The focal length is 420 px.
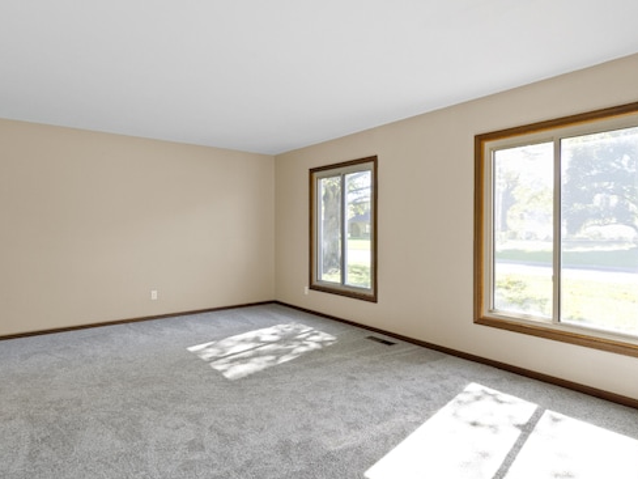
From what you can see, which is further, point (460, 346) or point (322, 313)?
point (322, 313)

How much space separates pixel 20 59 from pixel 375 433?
11.9 ft

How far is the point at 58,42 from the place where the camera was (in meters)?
2.76

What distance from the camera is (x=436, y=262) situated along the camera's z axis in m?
4.34

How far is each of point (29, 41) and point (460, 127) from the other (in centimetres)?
361

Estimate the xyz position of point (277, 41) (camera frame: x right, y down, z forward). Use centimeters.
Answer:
(-27, -133, 274)

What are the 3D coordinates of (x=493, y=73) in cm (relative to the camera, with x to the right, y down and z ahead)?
(141, -133, 329)

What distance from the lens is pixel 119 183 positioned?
546cm

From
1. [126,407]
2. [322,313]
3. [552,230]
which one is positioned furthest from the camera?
[322,313]

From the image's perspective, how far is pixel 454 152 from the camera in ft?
13.6

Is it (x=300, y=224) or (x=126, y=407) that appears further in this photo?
(x=300, y=224)

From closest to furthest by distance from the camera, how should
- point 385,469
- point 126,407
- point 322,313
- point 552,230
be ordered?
point 385,469
point 126,407
point 552,230
point 322,313

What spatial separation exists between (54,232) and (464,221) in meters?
4.72

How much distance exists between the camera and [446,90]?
12.2 ft

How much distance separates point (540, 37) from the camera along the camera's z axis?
266 cm

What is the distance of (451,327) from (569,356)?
1100 millimetres

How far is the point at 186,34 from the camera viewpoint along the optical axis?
8.69 ft

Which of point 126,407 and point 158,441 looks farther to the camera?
point 126,407

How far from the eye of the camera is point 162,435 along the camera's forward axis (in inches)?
101

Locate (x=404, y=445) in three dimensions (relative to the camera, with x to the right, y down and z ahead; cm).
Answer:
(50, 119, 245)

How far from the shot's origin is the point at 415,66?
3160mm

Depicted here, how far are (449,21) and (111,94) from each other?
3073 mm

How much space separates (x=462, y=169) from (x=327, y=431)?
274 cm
